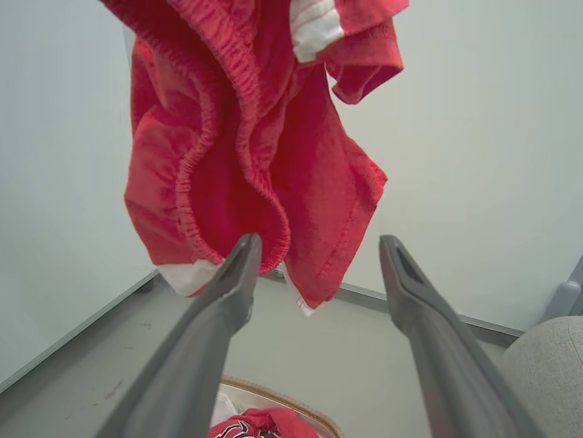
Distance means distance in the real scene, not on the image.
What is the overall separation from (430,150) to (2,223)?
29.12 inches

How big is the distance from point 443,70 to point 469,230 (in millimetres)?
317

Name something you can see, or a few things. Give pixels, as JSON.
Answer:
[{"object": "shorts", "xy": [248, 157]}]

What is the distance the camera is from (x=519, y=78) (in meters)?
0.465

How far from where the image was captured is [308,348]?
2.268 feet

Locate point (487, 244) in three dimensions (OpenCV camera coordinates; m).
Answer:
(0.409, 0.054, 0.592)

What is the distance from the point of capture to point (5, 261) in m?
0.482

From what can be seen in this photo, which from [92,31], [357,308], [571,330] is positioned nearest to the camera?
[571,330]

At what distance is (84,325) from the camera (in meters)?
0.640

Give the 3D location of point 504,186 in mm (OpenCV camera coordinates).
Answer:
(406, -62, 538)

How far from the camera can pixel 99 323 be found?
2.451ft

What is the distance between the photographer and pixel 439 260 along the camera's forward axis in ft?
2.121

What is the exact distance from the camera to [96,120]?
1.860 ft

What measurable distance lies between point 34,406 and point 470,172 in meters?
0.946

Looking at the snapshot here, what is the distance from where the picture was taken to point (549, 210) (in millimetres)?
523

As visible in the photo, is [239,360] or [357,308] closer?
[239,360]

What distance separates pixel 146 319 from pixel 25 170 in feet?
1.438

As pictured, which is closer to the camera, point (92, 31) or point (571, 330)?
point (571, 330)
